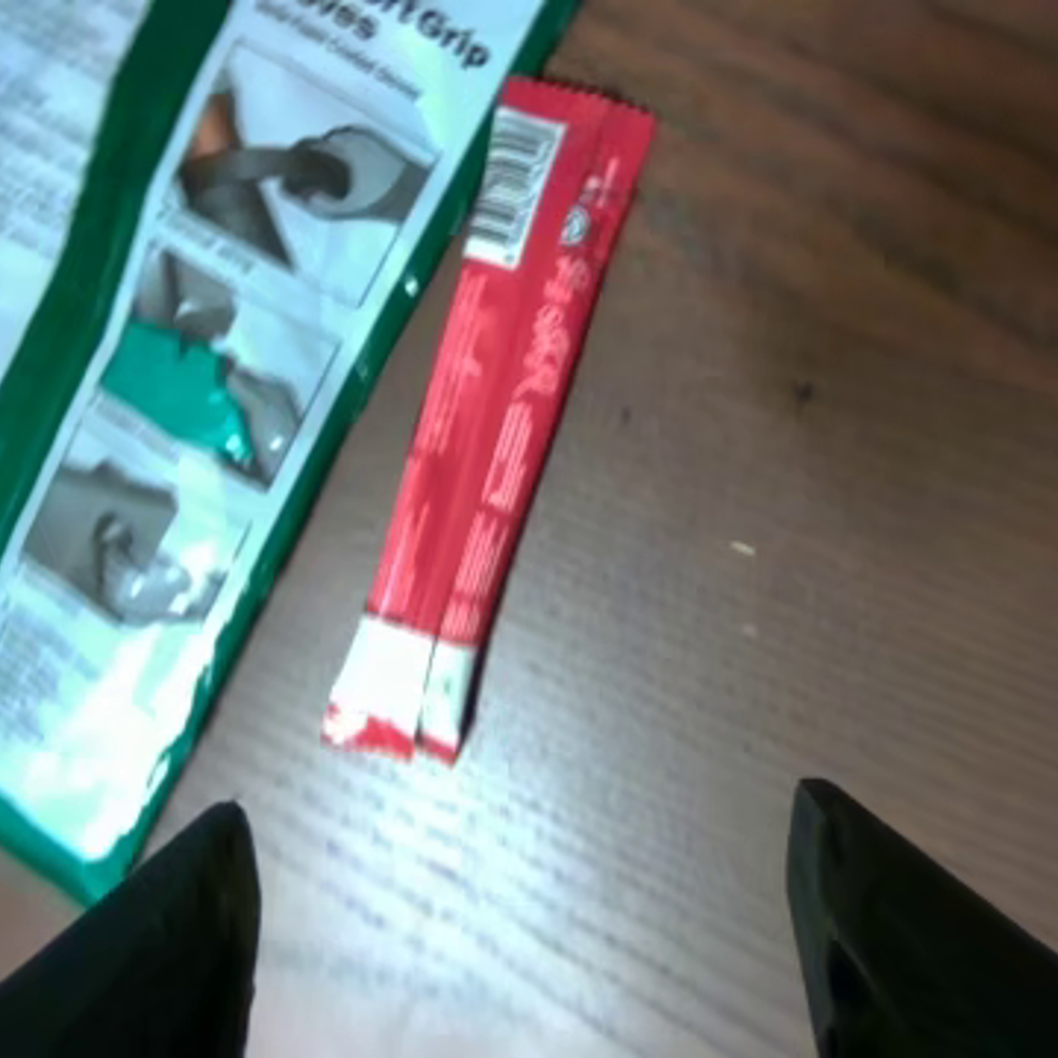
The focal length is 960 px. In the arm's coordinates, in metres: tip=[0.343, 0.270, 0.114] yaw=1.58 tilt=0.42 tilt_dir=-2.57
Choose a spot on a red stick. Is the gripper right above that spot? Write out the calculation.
Red stick: at (495, 412)
Where the gripper would land: (632, 638)
Error right in the picture: about -0.030 m
Error up in the picture: about 0.050 m
Picture right, in the arm's axes = (cos(yaw), sin(yaw)) = (cos(1.58), sin(1.58)) = (-0.009, 1.000)
Picture up, in the arm's axes = (-sin(yaw), cos(yaw)) = (-1.000, -0.009)
Move = error right * picture right + error up * picture up = -0.030 * (-0.009, 1.000) + 0.050 * (-1.000, -0.009) = (-0.050, -0.030) m
Goal = tip + move = (0.343, 0.270) + (-0.050, -0.030) = (0.293, 0.240) m
Length of the move = sqrt((-0.050)^2 + (-0.030)^2) = 0.058 m
Lined up (within 0.02 m)? 0.058 >= 0.02, so no
